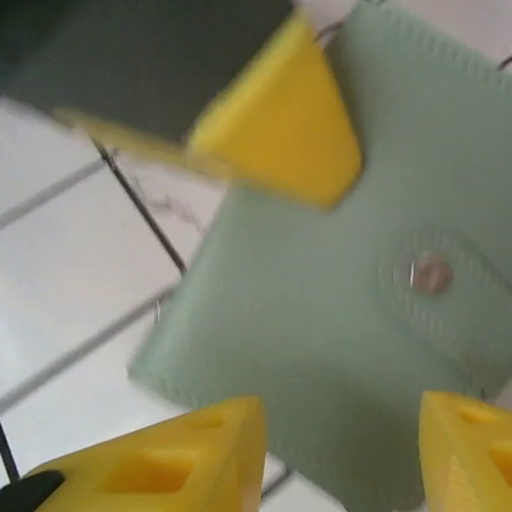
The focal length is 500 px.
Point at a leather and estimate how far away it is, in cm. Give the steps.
Location: (294, 311)
Edges: (271, 449), (501, 72)
Size in pixels = √((501 − 271)² + (449 − 72)²) = 442 px
Actual size ≈ 10.2 cm
Depth = focal length × actual size / size in pixels = 500 × 10.2 / 442 = 11.5 cm
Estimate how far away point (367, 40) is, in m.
0.118
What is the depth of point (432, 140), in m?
0.118
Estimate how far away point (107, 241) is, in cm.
25.7
